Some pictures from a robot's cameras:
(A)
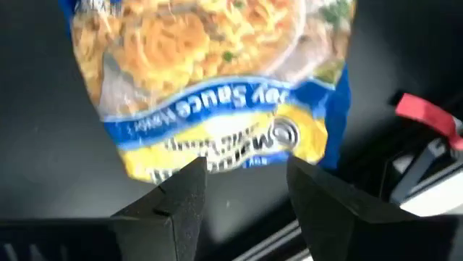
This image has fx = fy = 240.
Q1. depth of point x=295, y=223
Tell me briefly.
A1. Close to 8.9in.

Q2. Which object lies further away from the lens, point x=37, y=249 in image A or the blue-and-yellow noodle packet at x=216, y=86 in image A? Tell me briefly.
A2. Probably the blue-and-yellow noodle packet at x=216, y=86 in image A.

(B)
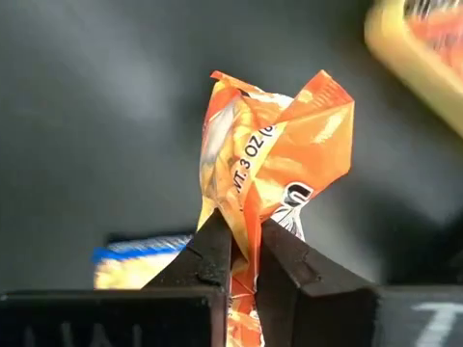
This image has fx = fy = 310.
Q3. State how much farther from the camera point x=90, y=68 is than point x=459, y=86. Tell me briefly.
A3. About 1.4in.

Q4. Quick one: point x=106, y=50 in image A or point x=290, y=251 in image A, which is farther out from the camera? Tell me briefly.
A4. Point x=290, y=251 in image A.

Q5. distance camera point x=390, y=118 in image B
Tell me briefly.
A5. Approximately 9.1in.

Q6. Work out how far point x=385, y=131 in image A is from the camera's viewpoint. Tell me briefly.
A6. About 7.0in.

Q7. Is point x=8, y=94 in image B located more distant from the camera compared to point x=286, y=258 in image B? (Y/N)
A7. Y

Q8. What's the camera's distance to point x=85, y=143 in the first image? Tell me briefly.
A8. It's about 6.2in away.

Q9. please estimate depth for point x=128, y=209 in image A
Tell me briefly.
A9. Maybe 2.4in.

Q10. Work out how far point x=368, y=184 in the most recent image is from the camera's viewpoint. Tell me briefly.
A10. Approximately 9.6in.

